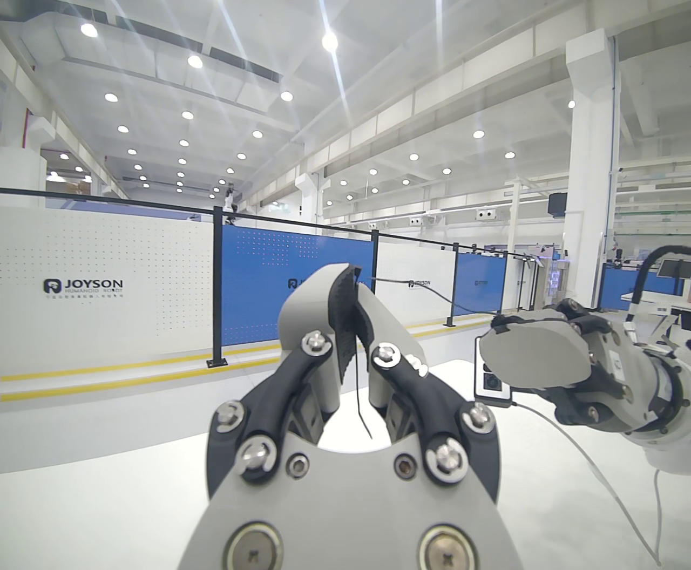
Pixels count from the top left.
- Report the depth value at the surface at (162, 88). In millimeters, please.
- Approximately 4407 millimeters
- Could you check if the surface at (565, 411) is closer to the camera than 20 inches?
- Yep
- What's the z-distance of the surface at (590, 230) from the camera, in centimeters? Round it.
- Approximately 373 centimeters
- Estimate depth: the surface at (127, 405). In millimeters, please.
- Approximately 1447 millimeters
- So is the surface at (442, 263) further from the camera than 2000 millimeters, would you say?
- Yep
